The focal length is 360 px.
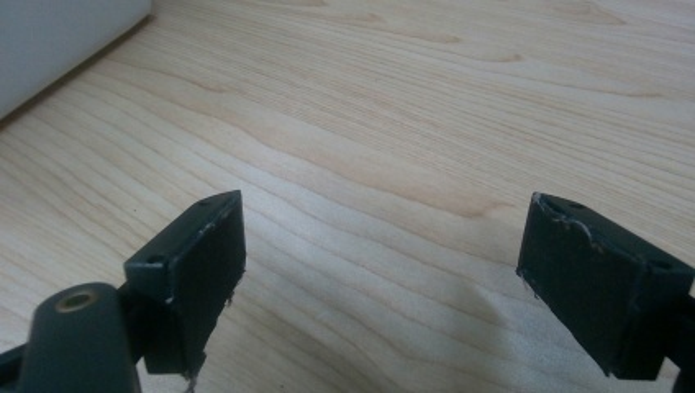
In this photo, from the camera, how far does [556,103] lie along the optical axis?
165 millimetres

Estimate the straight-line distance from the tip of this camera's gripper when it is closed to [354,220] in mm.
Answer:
18

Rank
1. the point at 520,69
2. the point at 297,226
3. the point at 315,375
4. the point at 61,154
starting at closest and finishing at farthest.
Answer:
the point at 315,375
the point at 297,226
the point at 61,154
the point at 520,69

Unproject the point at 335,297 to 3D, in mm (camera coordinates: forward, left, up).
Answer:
(112, 4, -32)

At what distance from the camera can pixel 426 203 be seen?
5.23 inches

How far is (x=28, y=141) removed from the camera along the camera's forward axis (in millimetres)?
152

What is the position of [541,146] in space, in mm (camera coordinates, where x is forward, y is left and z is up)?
(150, -82, 21)

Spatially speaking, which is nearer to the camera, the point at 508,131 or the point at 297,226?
the point at 297,226

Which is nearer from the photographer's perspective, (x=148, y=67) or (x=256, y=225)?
(x=256, y=225)

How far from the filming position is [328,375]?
0.327 feet

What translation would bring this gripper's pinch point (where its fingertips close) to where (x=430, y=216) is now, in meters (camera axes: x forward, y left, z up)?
(0.017, -0.021, -0.001)

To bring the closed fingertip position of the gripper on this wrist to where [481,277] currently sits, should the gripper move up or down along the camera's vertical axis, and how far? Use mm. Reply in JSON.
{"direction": "down", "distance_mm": 20}

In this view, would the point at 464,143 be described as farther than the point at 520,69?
No

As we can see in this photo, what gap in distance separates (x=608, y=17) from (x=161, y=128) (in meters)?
0.25

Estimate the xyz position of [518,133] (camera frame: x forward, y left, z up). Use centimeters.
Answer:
(15.4, -7.4, 2.7)

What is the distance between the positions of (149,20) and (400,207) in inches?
7.42

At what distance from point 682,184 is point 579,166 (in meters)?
0.04

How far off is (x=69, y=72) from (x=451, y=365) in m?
0.22

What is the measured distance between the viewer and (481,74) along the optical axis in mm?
177

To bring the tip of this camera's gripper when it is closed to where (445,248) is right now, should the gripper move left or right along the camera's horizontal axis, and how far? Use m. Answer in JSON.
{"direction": "right", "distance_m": 0.025}

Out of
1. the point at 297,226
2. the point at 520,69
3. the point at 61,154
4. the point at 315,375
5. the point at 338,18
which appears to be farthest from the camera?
the point at 338,18

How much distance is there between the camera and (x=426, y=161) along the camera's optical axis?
0.14 metres

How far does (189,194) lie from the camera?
0.14 m

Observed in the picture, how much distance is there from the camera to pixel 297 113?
16.1 cm

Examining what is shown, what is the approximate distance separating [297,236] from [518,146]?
0.326 feet

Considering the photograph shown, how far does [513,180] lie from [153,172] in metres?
0.14

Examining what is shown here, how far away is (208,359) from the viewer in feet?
0.34
